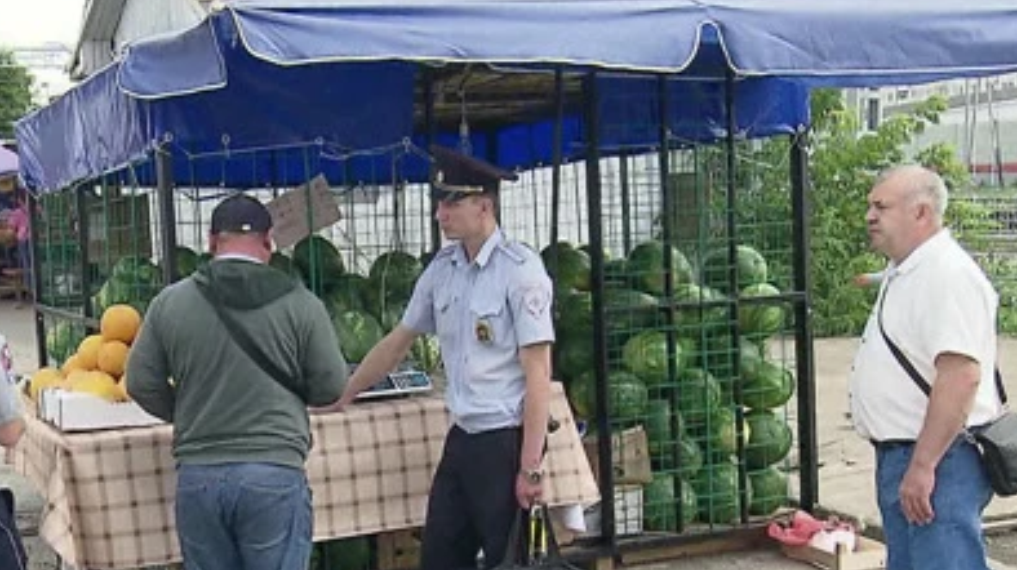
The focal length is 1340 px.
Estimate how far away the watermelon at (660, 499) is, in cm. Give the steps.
Opposite edges: (663, 474), (663, 532)
True size ≈ 27.0 cm
Size in the image = 532 - 474 = 58 px
Distance = focal length × true size / size in the image = 1340 × 27.0 / 58 = 623.8 cm
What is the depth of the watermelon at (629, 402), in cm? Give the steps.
Opposite edges: (626, 371), (626, 426)
True size ≈ 24.9 cm
Size in the image = 426 - 371 = 55 px
Distance = focal length × true size / size in the image = 1340 × 24.9 / 55 = 606.7 cm
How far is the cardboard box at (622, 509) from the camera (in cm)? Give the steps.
Opposite edges: (585, 510), (644, 510)
True size ≈ 27.2 cm
Size in the image = 644 - 585 = 59 px
Distance = focal length × true size / size in the image = 1340 × 27.2 / 59 = 617.8 cm
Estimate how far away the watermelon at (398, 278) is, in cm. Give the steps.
Opposite edges: (368, 270), (422, 270)
True size ≈ 23.7 cm
Size in the image = 422 - 368 = 54 px
Distance = focal length × true size / size in the image = 1340 × 23.7 / 54 = 588.1 cm
